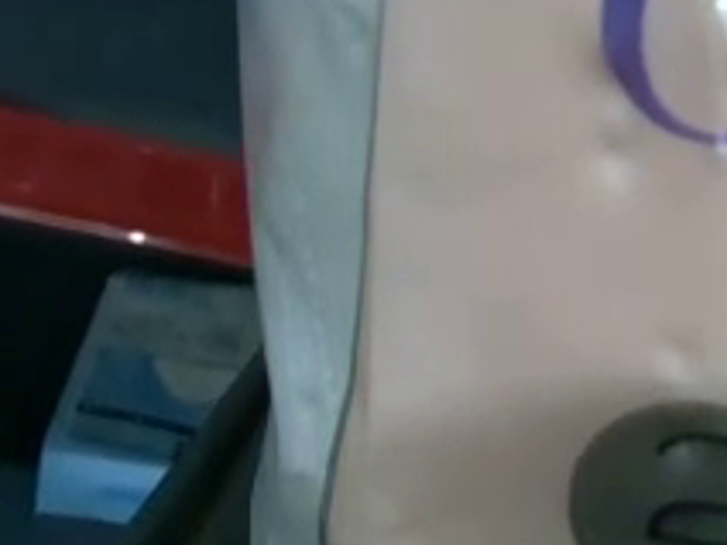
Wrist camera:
The actual distance between the spot at (66,193) and the spot at (25,145) is close to 0.019m.
From the lens, the spot at (25,145) is about 0.389m away.
Relative to the camera, the spot at (66,193) sits at a depth of 0.395m.
Seen from the camera, the spot at (12,454) lies at a depth of 0.774m.
Measured from the camera, the spot at (25,488) is 0.759m away.
From where the picture was taken, the spot at (132,296) is about 0.822m away.
The distance from the camera to the spot at (231,193) is 0.393m.
